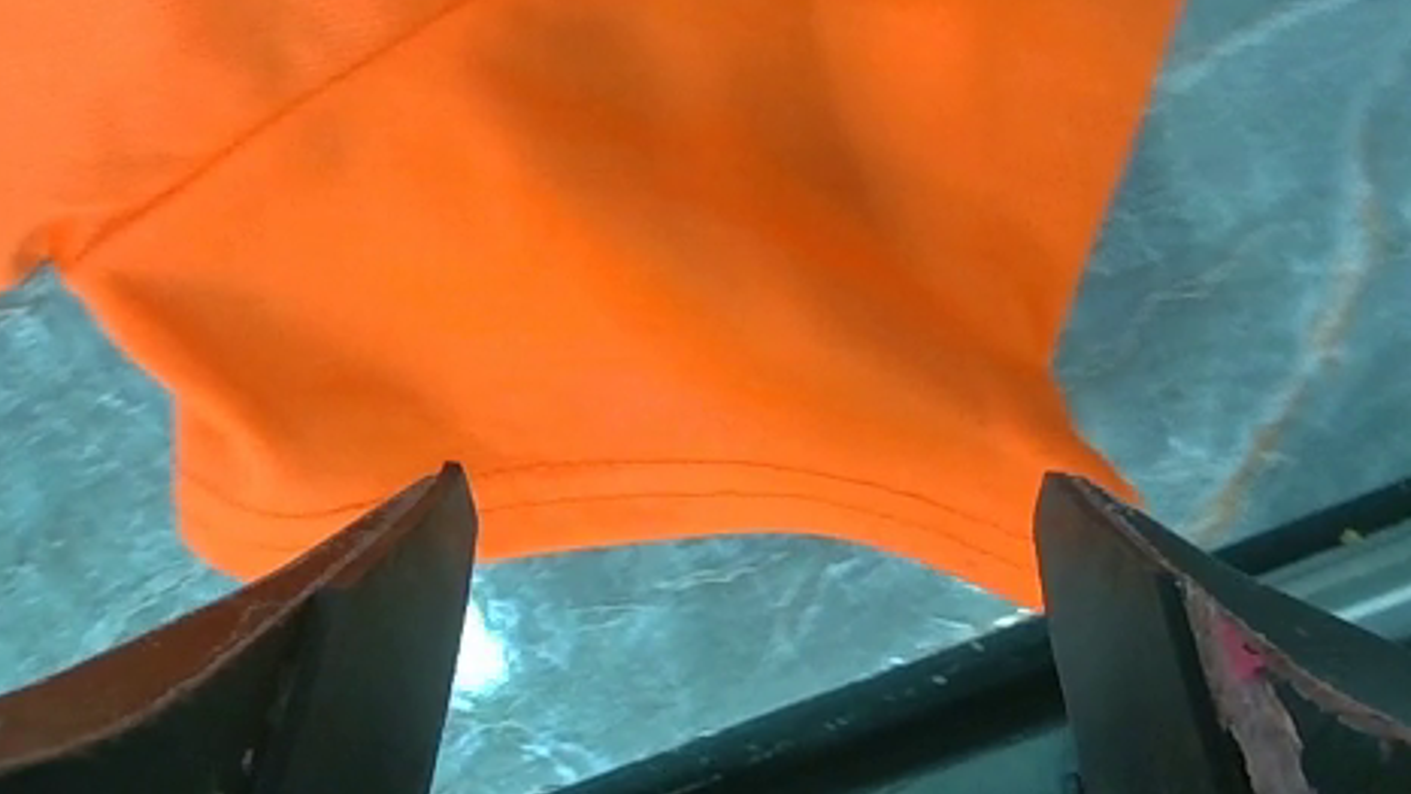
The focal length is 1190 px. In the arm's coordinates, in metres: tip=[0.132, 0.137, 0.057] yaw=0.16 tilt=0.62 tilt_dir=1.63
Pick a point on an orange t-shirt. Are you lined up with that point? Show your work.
Orange t-shirt: at (570, 53)
Spot straight below the gripper: (738, 418)
Error right in the image ≈ -0.023 m
Error up in the image ≈ 0.055 m
Image right, in the arm's axes = (cos(yaw), sin(yaw)) = (cos(0.16), sin(0.16)) = (0.987, 0.159)
Image up, in the arm's axes = (-sin(yaw), cos(yaw)) = (-0.159, 0.987)
Move = error right × image right + error up × image up = -0.023 × (0.987, 0.159) + 0.055 × (-0.159, 0.987) = (-0.031, 0.051) m
New position = tip + move = (0.132, 0.137) + (-0.031, 0.051) = (0.101, 0.188) m
Distance to move = √((-0.031)² + 0.051²) = 0.060 m
Lined up (within 0.02 m)? 0.060 ≥ 0.02, so no
